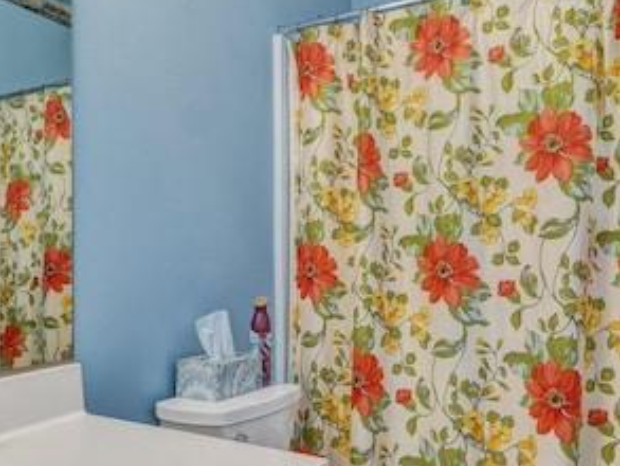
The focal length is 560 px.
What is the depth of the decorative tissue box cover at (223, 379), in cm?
135.3
